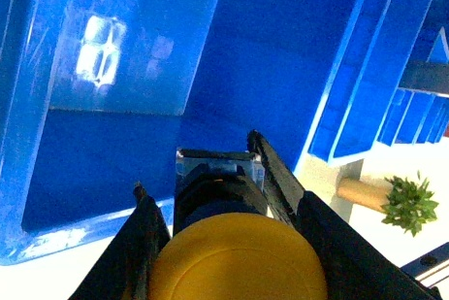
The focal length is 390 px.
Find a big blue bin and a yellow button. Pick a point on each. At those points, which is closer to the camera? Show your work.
Big blue bin: at (54, 68), depth: about 14.6 cm
Yellow button: at (238, 281), depth: about 7.2 cm
Depths: 7.2 < 14.6
Closer: yellow button
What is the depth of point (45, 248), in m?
0.175
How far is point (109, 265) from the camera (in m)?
0.070
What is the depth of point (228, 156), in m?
0.122
